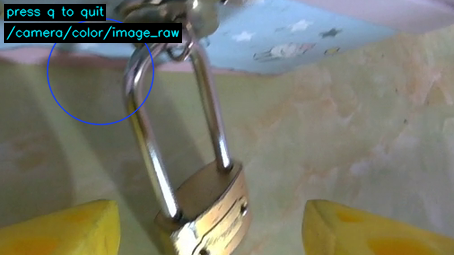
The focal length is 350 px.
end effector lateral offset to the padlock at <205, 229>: left by 0.1 cm
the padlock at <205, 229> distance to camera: 9.4 cm
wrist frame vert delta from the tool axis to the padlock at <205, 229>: down by 0.7 cm
